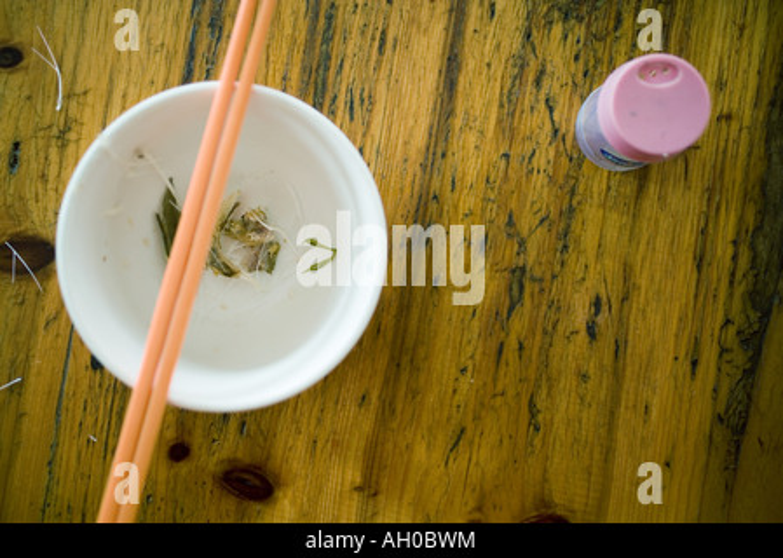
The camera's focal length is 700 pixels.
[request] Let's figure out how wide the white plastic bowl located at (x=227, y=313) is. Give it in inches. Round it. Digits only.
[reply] 6
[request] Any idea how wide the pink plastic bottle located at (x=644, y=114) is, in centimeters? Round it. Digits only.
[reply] 5
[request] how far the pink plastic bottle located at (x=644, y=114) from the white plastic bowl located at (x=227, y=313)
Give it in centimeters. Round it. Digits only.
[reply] 21
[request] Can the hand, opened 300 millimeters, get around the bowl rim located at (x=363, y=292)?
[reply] Yes
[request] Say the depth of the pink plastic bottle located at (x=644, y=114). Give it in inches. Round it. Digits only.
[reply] 13
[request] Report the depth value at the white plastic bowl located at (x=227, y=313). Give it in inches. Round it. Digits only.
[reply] 13
